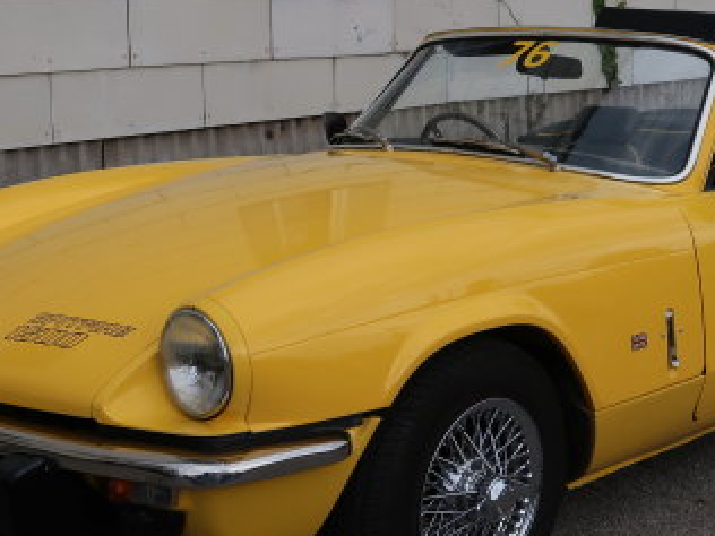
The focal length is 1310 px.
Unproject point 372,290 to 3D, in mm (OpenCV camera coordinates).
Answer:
(33, 50, 2860)

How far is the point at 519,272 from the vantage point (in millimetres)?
3098

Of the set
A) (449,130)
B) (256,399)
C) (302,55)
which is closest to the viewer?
(256,399)

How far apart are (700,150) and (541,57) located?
0.63 m

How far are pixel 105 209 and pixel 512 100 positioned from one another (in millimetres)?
1272

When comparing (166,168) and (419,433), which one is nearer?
(419,433)

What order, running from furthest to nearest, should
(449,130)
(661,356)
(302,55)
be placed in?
(302,55) → (449,130) → (661,356)

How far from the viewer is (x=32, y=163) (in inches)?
232

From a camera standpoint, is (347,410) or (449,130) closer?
(347,410)

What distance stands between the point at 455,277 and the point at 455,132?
1.17 metres

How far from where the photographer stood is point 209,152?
21.1 feet

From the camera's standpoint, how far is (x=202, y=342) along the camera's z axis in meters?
2.66

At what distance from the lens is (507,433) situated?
310cm

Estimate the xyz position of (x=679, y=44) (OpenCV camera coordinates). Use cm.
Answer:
(96, -67, 389)

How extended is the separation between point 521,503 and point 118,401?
1.05 meters

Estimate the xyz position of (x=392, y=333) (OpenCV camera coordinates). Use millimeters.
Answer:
(76, 141, 2817)

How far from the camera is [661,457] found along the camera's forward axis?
4197 mm

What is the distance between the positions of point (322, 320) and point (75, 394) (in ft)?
1.74

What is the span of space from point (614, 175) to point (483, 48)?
0.76 meters

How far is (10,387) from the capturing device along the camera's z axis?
2820 mm

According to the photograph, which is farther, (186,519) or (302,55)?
(302,55)

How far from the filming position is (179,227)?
343cm

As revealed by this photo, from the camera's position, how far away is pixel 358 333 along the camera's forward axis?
2.77 meters
